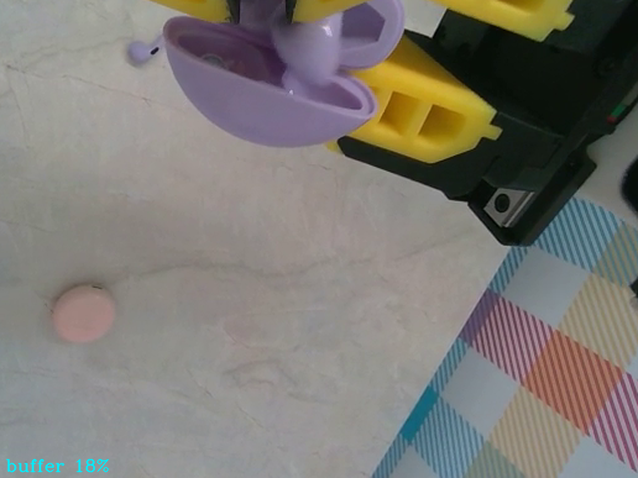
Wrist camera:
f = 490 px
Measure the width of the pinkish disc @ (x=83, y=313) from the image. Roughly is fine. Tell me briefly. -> 2 inches wide.
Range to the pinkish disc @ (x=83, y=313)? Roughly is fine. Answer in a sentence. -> I'd estimate 16 inches.
